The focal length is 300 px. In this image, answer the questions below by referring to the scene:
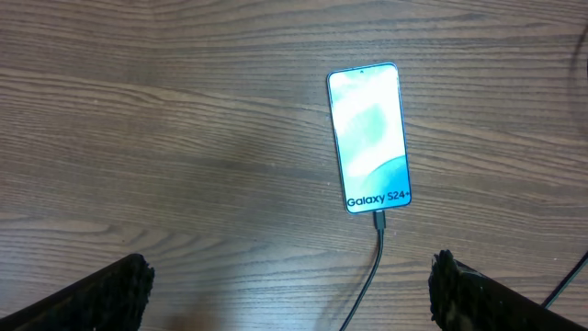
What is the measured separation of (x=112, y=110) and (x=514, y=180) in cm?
46.2

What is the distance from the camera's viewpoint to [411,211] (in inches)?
13.60

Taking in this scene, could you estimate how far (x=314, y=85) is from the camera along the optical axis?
327 mm

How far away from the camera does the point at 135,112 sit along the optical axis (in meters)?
0.328

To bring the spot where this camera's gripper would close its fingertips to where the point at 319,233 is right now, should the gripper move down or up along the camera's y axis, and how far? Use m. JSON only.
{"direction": "down", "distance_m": 0.044}

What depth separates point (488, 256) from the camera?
35.3 cm

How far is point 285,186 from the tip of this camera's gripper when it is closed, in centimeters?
24.5

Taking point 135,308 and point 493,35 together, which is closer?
point 135,308

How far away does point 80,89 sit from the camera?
1.065ft

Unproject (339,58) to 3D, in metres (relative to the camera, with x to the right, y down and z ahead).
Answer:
(0.048, -0.117, 0.324)

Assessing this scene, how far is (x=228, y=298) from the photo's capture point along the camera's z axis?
356 mm

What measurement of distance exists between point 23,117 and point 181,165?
182mm

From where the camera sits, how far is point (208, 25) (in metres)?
0.318

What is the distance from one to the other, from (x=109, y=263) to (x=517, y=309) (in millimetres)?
400

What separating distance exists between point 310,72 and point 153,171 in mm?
207

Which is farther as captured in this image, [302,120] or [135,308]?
[302,120]

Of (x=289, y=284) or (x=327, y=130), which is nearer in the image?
(x=327, y=130)

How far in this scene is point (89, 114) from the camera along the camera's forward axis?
32.8cm

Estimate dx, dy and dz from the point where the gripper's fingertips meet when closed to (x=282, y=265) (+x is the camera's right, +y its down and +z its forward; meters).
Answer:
(-0.014, 0.083, 0.256)

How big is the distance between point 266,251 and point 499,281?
28.3cm

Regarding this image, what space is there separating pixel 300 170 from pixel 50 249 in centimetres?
30.8

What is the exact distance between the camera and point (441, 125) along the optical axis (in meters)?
0.334

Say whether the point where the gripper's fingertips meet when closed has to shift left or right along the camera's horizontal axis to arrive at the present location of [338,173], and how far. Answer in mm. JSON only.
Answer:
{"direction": "right", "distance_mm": 50}

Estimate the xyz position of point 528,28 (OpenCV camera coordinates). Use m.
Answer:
(0.255, -0.150, 0.322)

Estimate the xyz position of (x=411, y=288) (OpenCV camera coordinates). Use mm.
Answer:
(140, 147, 357)
